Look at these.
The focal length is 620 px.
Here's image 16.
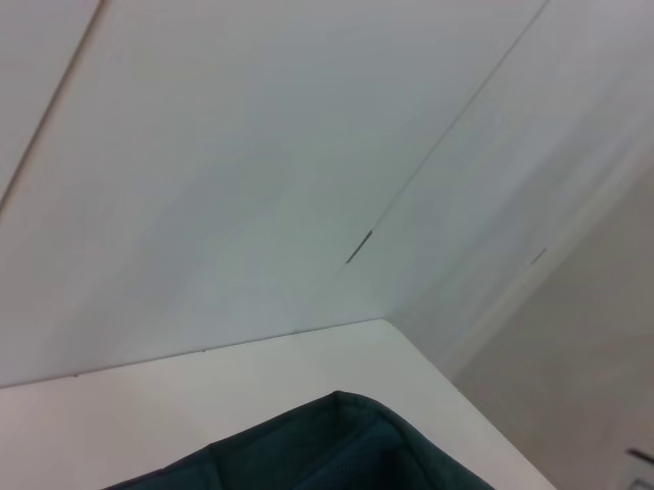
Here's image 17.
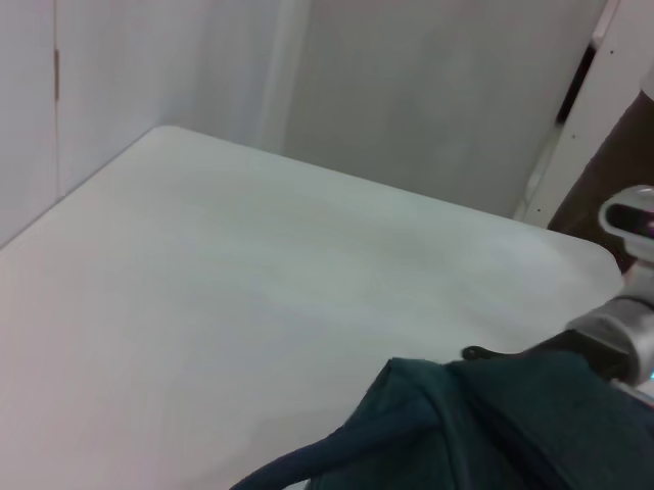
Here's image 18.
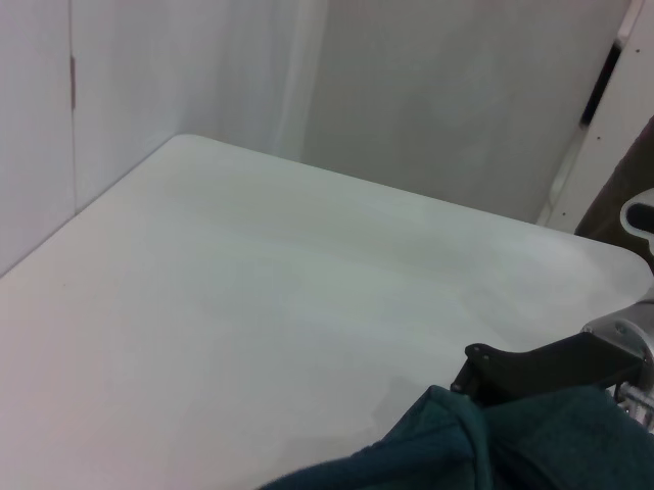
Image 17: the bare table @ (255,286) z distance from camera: 1.8ft
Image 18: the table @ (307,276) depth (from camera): 1.9ft
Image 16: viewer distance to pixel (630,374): 4.9ft
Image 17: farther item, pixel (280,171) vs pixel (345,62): Pixel (345,62)
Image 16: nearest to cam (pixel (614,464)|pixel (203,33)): Pixel (203,33)
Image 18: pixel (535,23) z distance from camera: 4.7ft
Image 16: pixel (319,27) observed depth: 1.2ft
